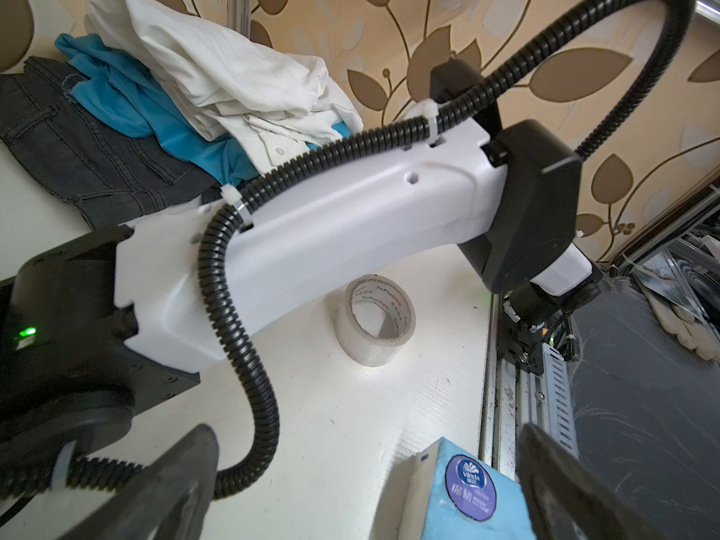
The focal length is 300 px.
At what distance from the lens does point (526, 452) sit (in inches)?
3.50

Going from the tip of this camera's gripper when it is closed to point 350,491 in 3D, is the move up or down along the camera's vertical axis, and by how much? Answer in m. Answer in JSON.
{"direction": "down", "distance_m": 0.138}

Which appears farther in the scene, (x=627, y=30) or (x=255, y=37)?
(x=255, y=37)

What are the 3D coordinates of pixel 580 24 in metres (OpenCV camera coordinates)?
(0.086, -0.089, 0.114)

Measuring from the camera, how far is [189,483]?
0.269ft

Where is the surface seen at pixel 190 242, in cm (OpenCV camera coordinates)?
(-7.1, -1.1, 12.9)

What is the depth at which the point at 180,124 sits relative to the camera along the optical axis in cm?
42.2

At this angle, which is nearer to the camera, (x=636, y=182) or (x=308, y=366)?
(x=308, y=366)

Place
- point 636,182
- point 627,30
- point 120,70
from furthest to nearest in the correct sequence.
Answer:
point 636,182, point 627,30, point 120,70

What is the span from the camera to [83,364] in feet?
0.36

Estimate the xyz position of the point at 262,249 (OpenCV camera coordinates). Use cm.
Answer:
(-4.0, -0.8, 12.5)

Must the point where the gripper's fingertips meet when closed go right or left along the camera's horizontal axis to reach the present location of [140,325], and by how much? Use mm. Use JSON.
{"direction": "left", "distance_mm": 83}

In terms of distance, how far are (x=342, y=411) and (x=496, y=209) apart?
0.25 meters

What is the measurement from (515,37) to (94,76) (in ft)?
2.18

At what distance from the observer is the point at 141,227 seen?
0.14 meters

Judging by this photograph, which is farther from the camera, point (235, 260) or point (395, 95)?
point (395, 95)

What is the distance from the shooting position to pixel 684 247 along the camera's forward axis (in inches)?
37.16

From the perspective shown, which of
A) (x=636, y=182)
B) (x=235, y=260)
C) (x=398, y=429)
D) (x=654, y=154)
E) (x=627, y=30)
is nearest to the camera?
(x=235, y=260)

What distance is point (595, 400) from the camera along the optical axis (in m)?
0.43

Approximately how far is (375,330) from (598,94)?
1.923 feet

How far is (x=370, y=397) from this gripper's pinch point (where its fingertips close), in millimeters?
254

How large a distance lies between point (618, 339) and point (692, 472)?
19.7cm

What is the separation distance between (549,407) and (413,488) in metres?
0.24

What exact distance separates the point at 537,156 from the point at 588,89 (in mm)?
610

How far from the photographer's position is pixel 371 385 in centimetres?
34.4

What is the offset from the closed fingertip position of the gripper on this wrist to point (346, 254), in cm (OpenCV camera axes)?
(-0.8, -5.7, 4.6)

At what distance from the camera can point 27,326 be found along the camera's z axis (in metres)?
0.12
